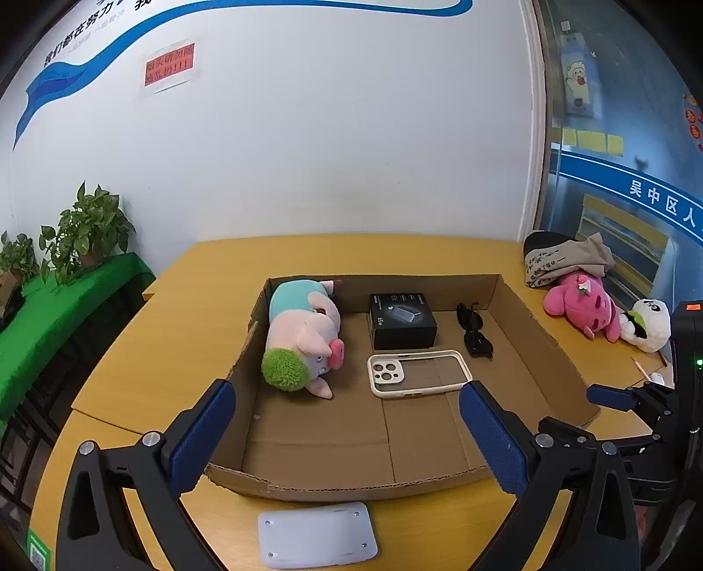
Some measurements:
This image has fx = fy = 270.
| viewer distance to the cardboard box at column 301, row 446 | 27.8 cm |
| distant one of the plush pig at column 303, row 344, the black box at column 404, row 322 | the black box |
| the cardboard box at column 301, row 446 ↔ the plush pig at column 303, row 344 distance | 12.3 cm |
| true width of the black box at column 404, row 322 | 10.2 cm |
| width of the plush pig at column 303, row 344 in scene | 9.5 cm |
